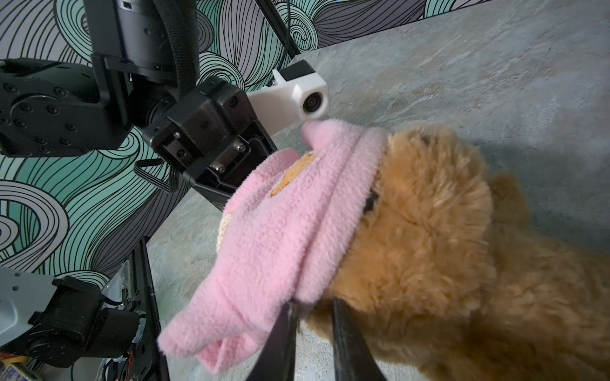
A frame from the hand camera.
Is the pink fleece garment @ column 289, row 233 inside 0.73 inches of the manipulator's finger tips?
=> no
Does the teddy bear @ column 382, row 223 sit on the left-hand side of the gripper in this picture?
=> no
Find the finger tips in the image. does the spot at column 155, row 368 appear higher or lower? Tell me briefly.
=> The spot at column 155, row 368 is lower in the image.
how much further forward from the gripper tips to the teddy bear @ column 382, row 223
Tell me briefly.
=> Looks like 0.5 inches.
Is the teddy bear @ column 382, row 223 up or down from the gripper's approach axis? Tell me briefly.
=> You'd move up.
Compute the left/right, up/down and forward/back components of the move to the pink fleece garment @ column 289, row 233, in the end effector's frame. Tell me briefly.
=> Go 0.3 inches left, 1.3 inches up and 0.3 inches forward.
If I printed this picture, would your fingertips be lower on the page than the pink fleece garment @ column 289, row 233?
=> Yes.
